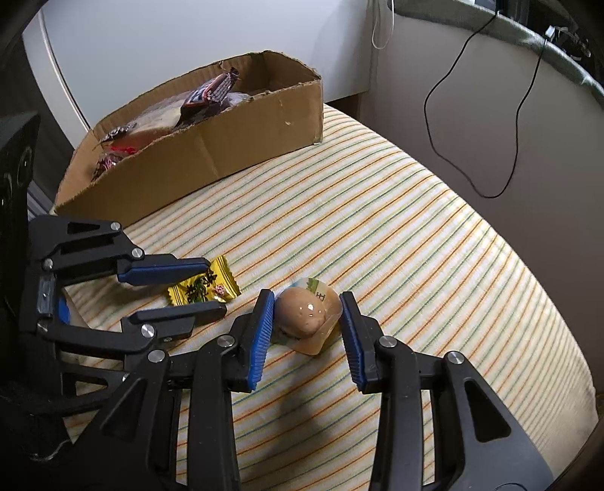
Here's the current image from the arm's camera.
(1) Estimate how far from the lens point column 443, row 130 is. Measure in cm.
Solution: 37.1 cm
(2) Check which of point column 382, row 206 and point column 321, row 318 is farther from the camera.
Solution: point column 382, row 206
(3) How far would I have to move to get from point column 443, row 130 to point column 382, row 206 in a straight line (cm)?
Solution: 36.9 cm
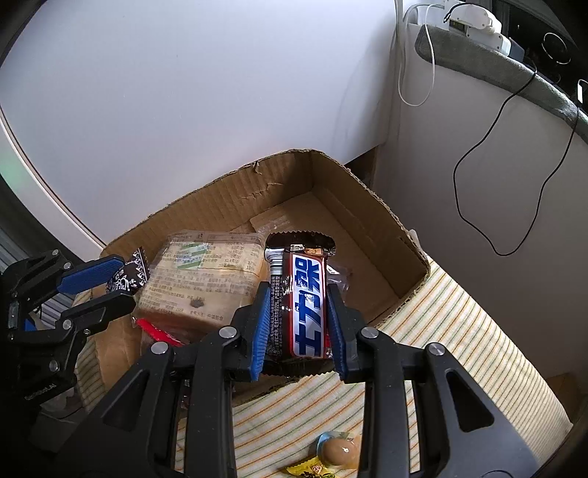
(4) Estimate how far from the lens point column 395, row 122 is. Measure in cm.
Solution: 43.8 cm
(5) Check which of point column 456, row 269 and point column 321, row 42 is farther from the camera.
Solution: point column 456, row 269
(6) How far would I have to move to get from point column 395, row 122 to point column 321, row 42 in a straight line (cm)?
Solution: 27.5 cm
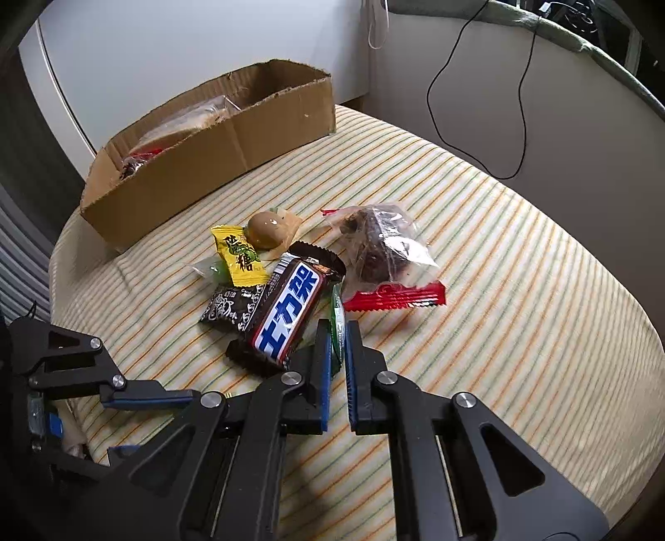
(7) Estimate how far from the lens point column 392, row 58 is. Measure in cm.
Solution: 41.6 cm
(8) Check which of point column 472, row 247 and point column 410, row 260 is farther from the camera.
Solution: point column 472, row 247
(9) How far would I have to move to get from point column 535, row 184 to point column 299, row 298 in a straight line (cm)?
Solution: 52.7 cm
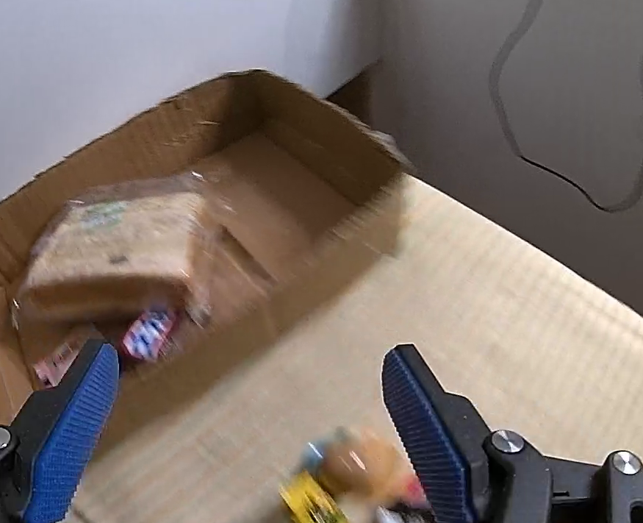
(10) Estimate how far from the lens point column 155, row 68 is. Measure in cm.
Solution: 37.0 cm
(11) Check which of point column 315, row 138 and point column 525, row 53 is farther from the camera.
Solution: point column 525, row 53
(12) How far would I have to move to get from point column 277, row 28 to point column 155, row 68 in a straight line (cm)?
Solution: 15.8 cm
